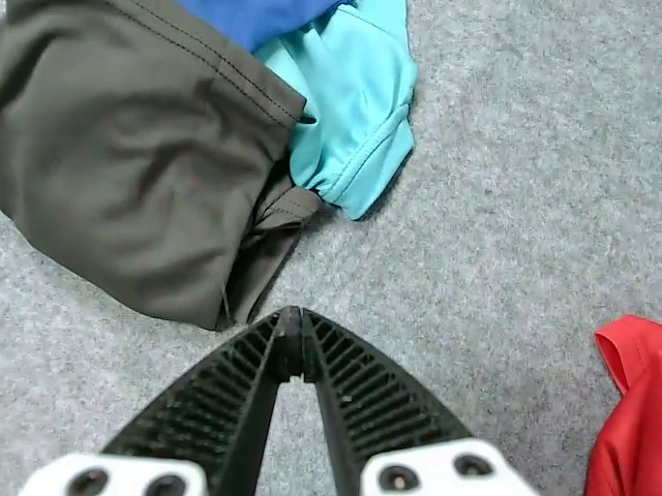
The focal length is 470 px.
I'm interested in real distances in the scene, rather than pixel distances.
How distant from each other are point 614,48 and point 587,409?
239mm

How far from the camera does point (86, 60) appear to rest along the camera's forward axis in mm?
215

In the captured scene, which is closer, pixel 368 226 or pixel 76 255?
pixel 76 255

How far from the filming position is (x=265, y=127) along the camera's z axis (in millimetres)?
239

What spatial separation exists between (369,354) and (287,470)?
0.533ft

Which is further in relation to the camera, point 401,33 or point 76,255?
point 401,33

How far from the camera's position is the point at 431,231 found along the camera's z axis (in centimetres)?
27.8

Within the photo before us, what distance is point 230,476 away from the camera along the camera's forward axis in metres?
0.079

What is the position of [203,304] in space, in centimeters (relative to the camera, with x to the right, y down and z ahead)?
(-6.0, 3.2, 24.3)

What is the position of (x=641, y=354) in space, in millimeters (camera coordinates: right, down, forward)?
(168, 58, 245)

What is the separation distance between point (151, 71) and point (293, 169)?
8.7 centimetres

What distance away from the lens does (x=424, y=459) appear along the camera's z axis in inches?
2.94

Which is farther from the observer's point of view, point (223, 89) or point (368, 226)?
point (368, 226)

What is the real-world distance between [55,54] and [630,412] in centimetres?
32.5

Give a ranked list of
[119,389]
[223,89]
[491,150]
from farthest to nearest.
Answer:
1. [491,150]
2. [119,389]
3. [223,89]

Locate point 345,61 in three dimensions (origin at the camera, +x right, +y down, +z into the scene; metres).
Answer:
(0.017, -0.112, 0.293)

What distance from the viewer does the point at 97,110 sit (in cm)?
21.6

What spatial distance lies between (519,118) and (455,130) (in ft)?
0.140

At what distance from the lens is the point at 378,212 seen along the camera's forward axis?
283mm

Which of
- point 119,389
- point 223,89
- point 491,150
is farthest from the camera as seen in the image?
point 491,150

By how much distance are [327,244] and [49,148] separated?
150 millimetres

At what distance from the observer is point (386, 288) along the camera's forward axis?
268 mm

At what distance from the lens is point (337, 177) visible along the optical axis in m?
0.265
